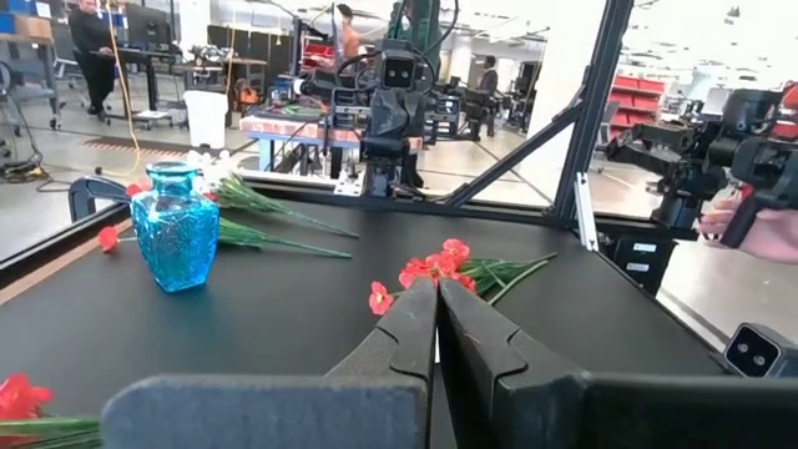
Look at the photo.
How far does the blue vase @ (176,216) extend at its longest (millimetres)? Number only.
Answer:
134
